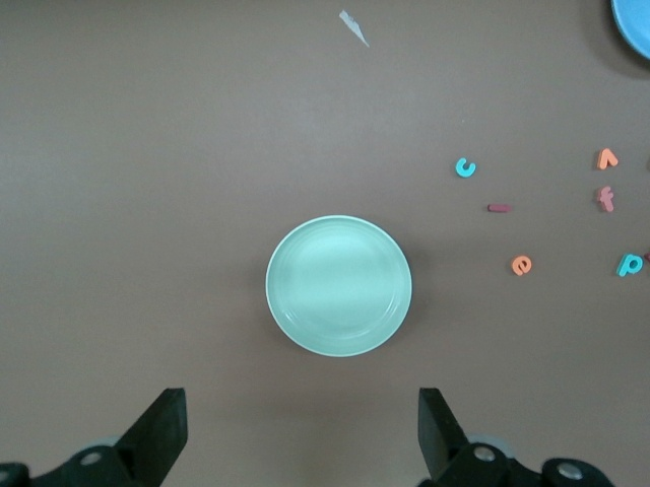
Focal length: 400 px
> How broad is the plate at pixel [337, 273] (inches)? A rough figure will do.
Approximately 8 inches.
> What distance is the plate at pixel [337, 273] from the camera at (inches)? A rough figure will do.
Approximately 22 inches.
